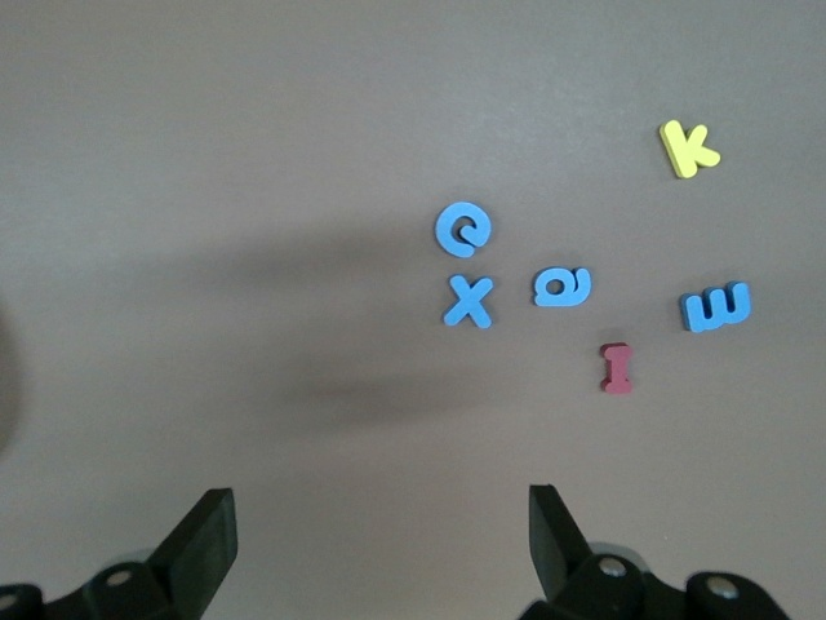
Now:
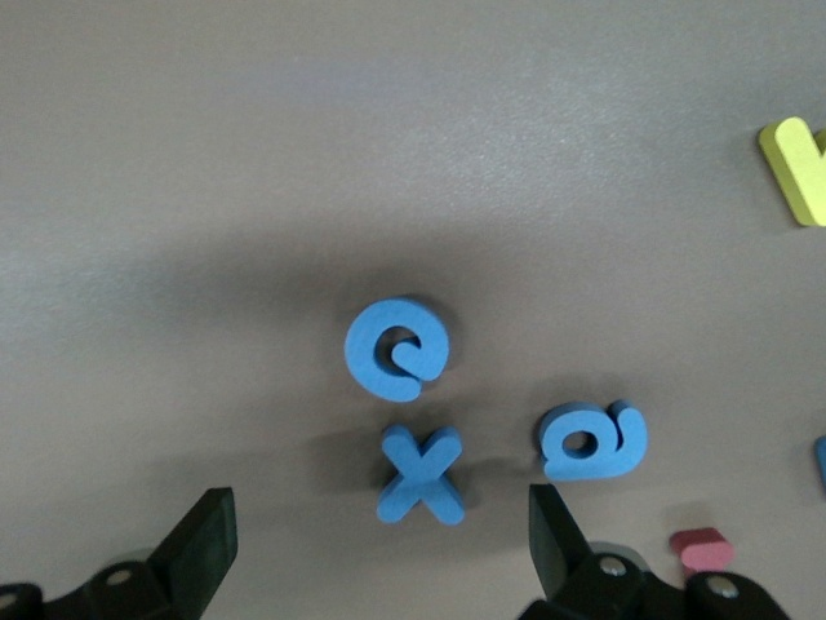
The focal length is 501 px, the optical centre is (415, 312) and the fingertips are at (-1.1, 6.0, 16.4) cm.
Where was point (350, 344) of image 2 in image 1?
[438, 225]
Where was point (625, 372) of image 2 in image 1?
[581, 250]
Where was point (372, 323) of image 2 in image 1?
[451, 214]
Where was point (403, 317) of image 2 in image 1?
[468, 211]
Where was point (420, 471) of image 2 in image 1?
[469, 296]
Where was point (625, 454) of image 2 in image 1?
[578, 293]
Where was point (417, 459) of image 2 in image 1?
[468, 289]
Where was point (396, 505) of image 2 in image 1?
[455, 316]
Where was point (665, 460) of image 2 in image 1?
[599, 299]
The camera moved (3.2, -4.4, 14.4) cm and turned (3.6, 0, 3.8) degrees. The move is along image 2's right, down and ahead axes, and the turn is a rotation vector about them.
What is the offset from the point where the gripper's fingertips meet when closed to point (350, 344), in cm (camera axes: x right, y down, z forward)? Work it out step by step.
In image 1: (438, 225)
Lens distortion: small
Without the rotation = (438, 225) rotated by (-3.6, 0, -3.8) degrees = (433, 256)
Disparity in y = 256 - 344 = -88 px
Pixels from centre = 256 - 312 = -56 px
Depth = (focal length × move down - pixels from centre × move ahead) / disparity = (501 × (-4.4) - (-56) × 14.4) / (-88) = (-2204.4 - (-806.4)) / (-88) = -1398 / (-88) = 15.9 cm
Right of the camera = (x - centre x) × depth / focal length = (350 - 415) × 15.9 / 501 = -2.1 cm
Down from the camera = (y - centre y) × depth / focal length = (344 - 312) × 15.9 / 501 = 1.0 cm
From the fingertips = (right, down, depth) - fingertips = (-2.1, 1.0, 15.9) - (-1.1, 6.0, 16.4) = (-1.0, -5.0, -0.5) cm
Between the fingers? no
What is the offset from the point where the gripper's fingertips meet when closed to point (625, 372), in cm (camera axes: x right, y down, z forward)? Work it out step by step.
In image 1: (581, 250)
Lens distortion: small
Without the rotation = (581, 250) rotated by (-3.6, 0, -3.8) degrees = (577, 271)
Disparity in y = 271 - 372 = -101 px
Pixels from centre = 271 - 312 = -41 px
Depth = (focal length × move down - pixels from centre × move ahead) / disparity = (501 × (-4.4) - (-41) × 14.4) / (-101) = (-2204.4 - (-590.4)) / (-101) = -1614 / (-101) = 16.0 cm
Right of the camera = (x - centre x) × depth / focal length = (625 - 415) × 16.0 / 501 = 6.7 cm
Down from the camera = (y - centre y) × depth / focal length = (372 - 312) × 16.0 / 501 = 1.9 cm
From the fingertips = (right, down, depth) - fingertips = (6.7, 1.9, 16.0) - (-1.1, 6.0, 16.4) = (7.8, -4.1, -0.4) cm
Between the fingers? no
